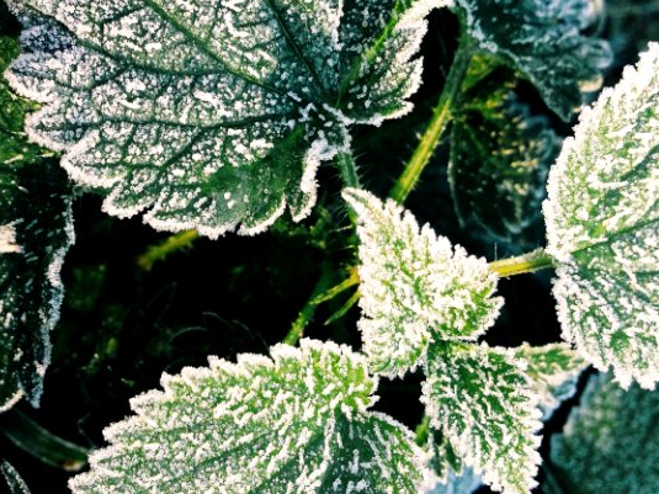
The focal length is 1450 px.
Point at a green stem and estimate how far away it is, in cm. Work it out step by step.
Location: (441, 116)
Endpoints: (396, 201), (473, 44)
Apparent size = √((473 − 396)² + (201 − 44)²) = 175 px
Actual size ≈ 2.0 cm
Depth = focal length × actual size ÷ apparent size = 1450 × 2.0 ÷ 175 = 16.6 cm
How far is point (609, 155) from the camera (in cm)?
15.2
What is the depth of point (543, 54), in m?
0.173
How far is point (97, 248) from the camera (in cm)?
17.1
